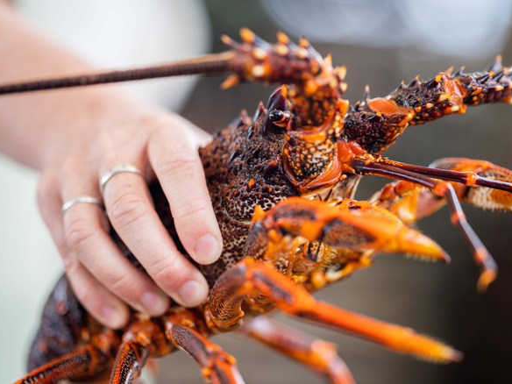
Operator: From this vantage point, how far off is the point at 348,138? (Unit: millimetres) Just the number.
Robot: 204
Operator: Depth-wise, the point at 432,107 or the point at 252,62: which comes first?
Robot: point at 252,62
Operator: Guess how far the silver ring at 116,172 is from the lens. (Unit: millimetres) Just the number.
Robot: 222
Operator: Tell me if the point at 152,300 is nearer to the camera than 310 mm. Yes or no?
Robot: yes
